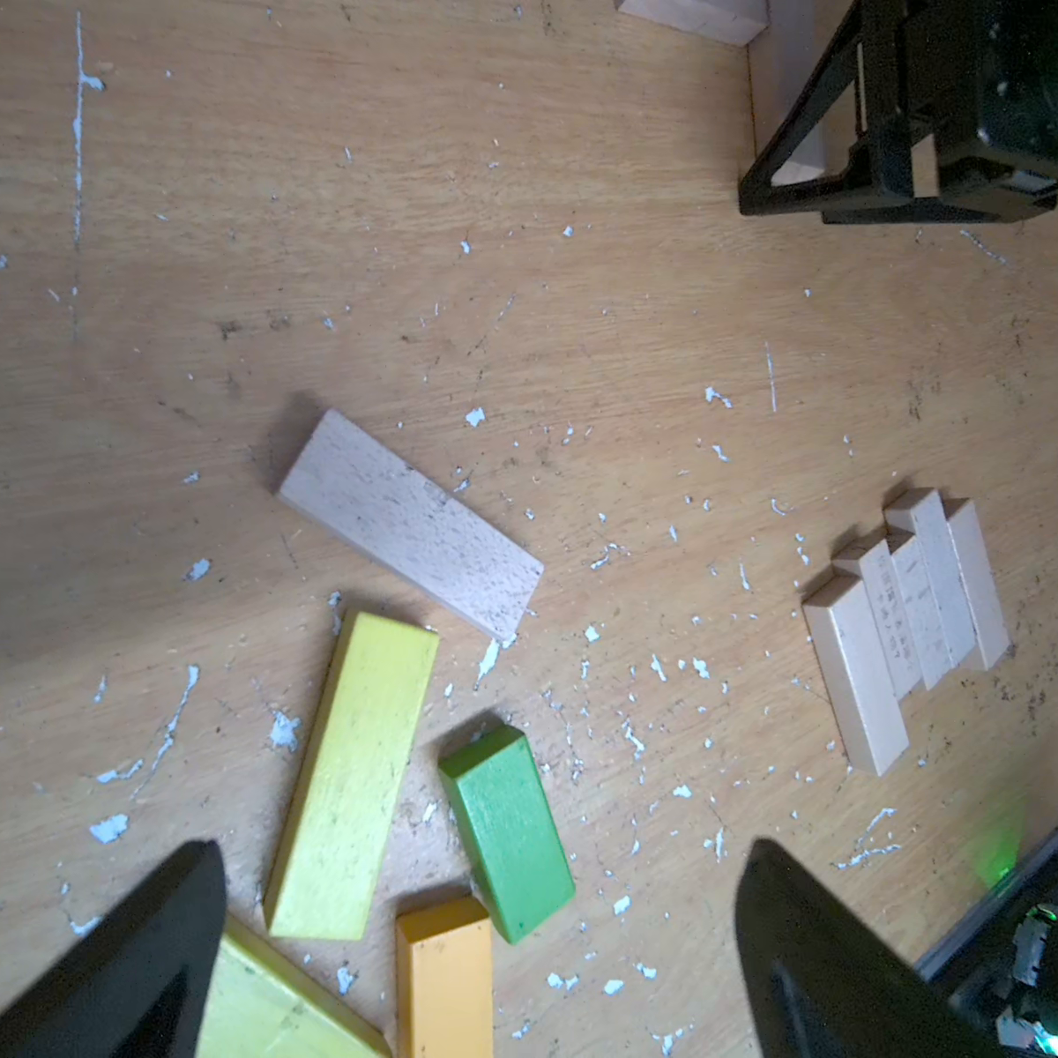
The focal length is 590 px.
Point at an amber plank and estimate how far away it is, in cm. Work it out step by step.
Position in the image: (444, 980)
Edges: (395, 976), (493, 976)
Span in pixels = 493 - 395 = 98 px
Real span ≈ 3.3 cm
Depth = focal length × real span / span in pixels = 590 × 3.3 / 98 = 19.9 cm
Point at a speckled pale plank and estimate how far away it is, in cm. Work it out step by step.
Position in the image: (413, 522)
Edges: (302, 450), (530, 599)
Span in pixels = √((530 - 302)² + (599 - 450)²) = 272 px
Real span ≈ 8.9 cm
Depth = focal length × real span / span in pixels = 590 × 8.9 / 272 = 19.3 cm
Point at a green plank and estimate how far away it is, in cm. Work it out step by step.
Position in the image: (506, 835)
Edges: (464, 849), (552, 817)
Span in pixels = √((552 - 464)² + (849 - 817)²) = 94 px
Real span ≈ 3.2 cm
Depth = focal length × real span / span in pixels = 590 × 3.2 / 94 = 20.1 cm
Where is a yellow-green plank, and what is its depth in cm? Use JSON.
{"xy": [352, 778], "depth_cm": 17.9}
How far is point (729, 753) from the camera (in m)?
0.268
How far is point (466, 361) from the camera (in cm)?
21.3
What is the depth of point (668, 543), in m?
0.254
